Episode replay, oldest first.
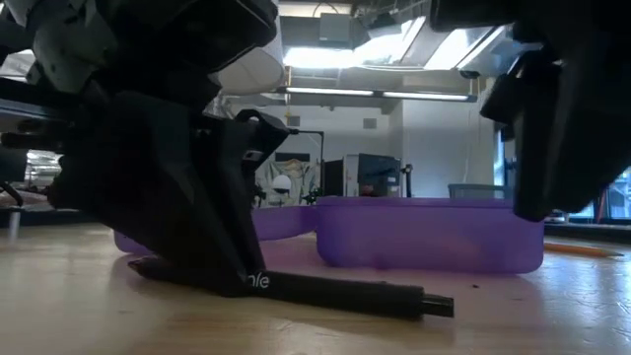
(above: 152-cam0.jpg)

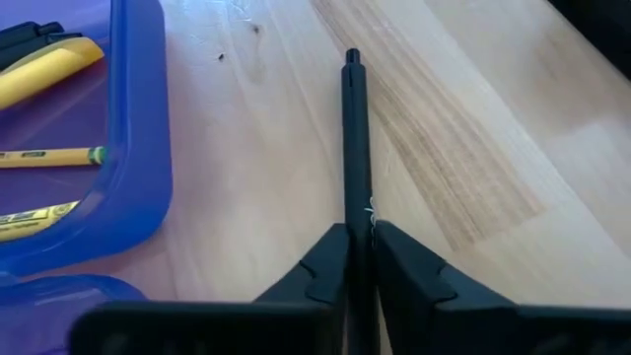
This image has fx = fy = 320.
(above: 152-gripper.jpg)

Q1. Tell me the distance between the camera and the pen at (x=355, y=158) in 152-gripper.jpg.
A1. approximately 10.7cm

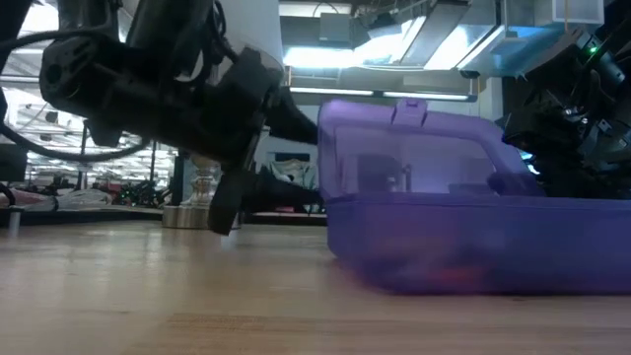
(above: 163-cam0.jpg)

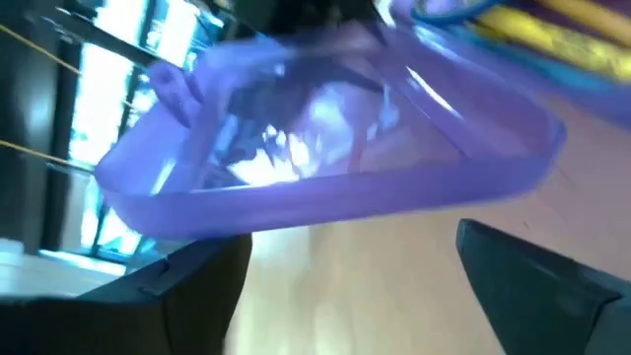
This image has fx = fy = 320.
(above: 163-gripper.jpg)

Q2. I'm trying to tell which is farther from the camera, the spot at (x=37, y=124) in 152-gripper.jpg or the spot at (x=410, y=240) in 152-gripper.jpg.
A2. the spot at (x=37, y=124) in 152-gripper.jpg

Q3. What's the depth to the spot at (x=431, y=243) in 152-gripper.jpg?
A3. approximately 9.9cm

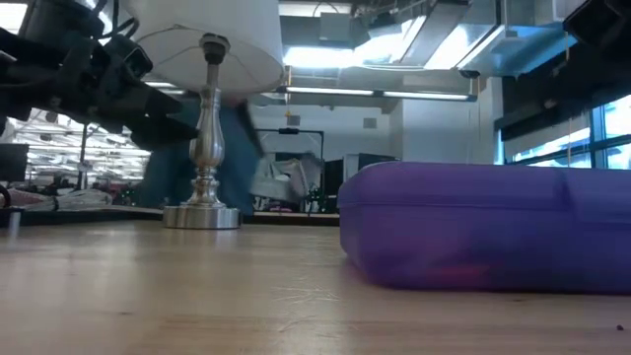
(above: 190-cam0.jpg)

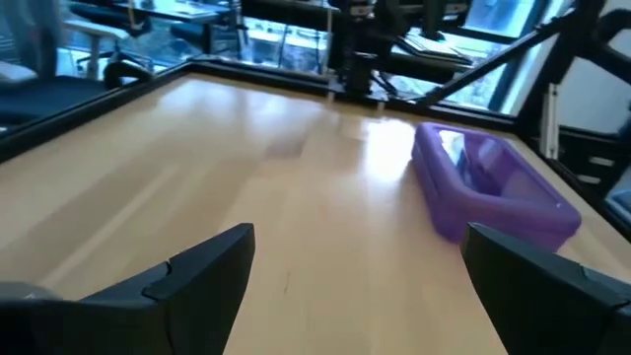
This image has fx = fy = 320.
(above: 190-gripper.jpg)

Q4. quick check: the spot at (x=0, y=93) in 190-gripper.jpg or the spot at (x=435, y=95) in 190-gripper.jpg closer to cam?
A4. the spot at (x=435, y=95) in 190-gripper.jpg

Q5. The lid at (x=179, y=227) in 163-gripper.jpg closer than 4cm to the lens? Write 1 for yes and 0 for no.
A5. 0

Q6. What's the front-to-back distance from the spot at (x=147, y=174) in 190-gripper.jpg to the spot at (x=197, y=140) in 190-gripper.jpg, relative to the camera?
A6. approximately 8.6cm

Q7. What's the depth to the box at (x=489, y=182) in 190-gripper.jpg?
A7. approximately 44.3cm

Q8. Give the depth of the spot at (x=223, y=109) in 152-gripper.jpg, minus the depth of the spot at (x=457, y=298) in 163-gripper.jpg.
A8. -3.0cm

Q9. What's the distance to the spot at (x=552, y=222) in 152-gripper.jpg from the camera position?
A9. approximately 9.6cm

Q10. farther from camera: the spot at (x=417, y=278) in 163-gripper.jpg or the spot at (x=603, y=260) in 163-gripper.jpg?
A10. the spot at (x=417, y=278) in 163-gripper.jpg

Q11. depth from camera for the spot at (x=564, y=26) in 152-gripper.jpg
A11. approximately 11.7cm

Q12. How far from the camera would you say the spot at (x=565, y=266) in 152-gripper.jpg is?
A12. approximately 9.2cm

